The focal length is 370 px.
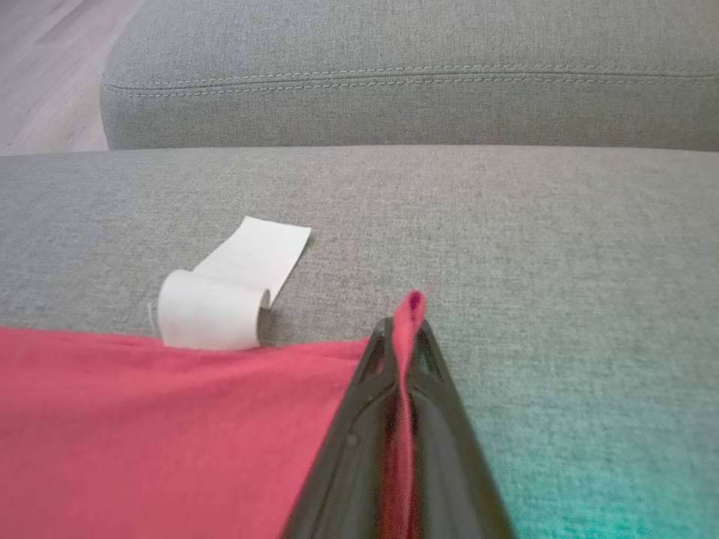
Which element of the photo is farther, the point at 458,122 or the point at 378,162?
the point at 458,122

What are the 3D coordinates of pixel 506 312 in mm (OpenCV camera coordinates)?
(41, 12, 98)

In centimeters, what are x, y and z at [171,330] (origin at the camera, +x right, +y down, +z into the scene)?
(-5.3, 1.8, 10.9)

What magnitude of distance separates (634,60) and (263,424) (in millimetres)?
305

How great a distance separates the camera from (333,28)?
0.274 m

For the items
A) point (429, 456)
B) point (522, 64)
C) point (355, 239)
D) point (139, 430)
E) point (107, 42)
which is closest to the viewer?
point (429, 456)

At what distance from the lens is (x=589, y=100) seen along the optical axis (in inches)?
9.46

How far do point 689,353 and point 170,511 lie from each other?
0.130 m

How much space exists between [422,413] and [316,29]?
29.0 cm

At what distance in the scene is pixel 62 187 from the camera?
7.06 inches

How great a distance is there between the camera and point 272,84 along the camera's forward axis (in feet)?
0.914

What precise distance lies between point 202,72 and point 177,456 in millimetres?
283

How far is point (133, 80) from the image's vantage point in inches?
12.00

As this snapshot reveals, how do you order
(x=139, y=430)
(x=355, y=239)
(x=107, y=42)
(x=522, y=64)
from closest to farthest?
(x=139, y=430) < (x=355, y=239) < (x=522, y=64) < (x=107, y=42)

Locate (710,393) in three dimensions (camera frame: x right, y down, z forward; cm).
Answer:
(8.3, 2.9, 7.6)

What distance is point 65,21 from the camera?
1365 millimetres

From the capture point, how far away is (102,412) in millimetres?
100

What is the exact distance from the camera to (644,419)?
0.246ft

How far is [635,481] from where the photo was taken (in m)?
0.068

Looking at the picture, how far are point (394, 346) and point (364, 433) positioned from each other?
2.6cm

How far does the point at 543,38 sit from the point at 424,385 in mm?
267

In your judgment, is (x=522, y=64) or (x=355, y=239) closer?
(x=355, y=239)

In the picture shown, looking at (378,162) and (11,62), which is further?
(11,62)
